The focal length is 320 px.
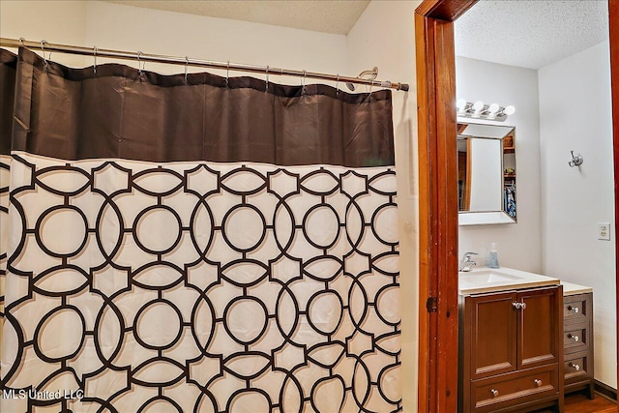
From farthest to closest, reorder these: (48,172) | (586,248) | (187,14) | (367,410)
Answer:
(586,248) → (187,14) → (367,410) → (48,172)

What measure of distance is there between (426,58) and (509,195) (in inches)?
71.2

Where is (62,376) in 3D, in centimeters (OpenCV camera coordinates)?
(-70, 48, 90)

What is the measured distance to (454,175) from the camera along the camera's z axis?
1.19 metres

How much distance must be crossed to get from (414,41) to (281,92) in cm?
59

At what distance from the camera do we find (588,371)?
6.67 feet

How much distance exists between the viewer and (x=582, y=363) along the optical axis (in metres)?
2.04

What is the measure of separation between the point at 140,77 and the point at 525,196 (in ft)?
8.97

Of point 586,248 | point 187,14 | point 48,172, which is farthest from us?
point 586,248

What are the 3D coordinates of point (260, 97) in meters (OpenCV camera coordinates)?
(-0.17, -0.37, 1.09)

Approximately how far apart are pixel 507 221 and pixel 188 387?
2.46 meters

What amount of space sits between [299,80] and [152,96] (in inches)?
42.5

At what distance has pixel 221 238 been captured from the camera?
1.01 meters

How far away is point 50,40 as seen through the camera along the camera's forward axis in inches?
51.9

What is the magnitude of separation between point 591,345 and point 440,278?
171cm

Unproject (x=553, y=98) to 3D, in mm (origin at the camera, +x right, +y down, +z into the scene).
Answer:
(1886, -837, 2457)

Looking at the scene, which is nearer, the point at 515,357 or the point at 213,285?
the point at 213,285

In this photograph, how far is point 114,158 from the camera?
95 cm

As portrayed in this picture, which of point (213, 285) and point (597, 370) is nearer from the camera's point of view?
point (213, 285)

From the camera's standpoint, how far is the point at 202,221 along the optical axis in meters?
1.00

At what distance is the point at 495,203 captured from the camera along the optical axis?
2488mm

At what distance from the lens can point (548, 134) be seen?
2490 millimetres

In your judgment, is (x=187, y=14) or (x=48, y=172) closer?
(x=48, y=172)
